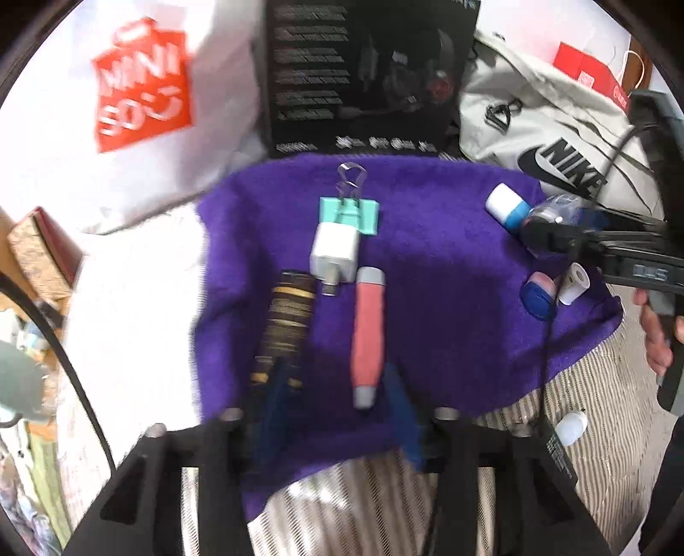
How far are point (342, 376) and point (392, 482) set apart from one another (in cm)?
7.0

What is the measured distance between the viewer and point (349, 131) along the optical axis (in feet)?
0.79

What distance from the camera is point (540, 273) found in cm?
17.4

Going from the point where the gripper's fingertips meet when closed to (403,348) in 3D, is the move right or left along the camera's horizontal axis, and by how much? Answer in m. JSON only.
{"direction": "right", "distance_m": 0.040}

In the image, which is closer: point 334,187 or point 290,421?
point 290,421

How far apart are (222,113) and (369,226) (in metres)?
0.16

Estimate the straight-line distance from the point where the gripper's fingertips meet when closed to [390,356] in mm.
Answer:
37

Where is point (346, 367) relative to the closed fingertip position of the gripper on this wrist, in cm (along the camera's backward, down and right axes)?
(-1.6, 0.6, 0.5)

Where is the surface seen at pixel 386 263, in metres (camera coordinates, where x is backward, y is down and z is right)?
(-0.186, -0.024, 0.035)

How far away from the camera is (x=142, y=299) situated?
0.17 meters

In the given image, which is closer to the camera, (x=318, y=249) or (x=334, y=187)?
(x=318, y=249)

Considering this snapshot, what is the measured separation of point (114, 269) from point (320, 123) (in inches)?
9.79

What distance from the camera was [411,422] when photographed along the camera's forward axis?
7.2 centimetres

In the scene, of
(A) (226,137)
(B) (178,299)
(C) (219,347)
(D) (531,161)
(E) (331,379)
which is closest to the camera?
(C) (219,347)

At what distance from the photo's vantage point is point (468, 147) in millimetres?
273

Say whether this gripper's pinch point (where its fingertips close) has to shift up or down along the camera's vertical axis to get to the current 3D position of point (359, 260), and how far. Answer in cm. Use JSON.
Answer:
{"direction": "up", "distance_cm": 6.1}

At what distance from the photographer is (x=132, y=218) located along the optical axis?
0.19 metres

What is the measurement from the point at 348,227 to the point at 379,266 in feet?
0.12

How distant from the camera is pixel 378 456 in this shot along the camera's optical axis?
12.6 centimetres

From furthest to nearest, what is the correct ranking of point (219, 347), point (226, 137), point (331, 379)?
1. point (226, 137)
2. point (331, 379)
3. point (219, 347)

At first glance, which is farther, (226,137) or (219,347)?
(226,137)

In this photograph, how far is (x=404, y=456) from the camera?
0.413ft

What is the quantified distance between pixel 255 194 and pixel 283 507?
8.47 inches

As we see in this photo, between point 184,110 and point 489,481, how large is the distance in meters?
0.33

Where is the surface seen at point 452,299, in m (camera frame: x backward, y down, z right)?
(-0.175, 0.002, 0.081)

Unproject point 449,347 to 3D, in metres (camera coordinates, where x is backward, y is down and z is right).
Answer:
(-0.156, 0.032, 0.071)

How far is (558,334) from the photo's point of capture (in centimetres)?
16.4
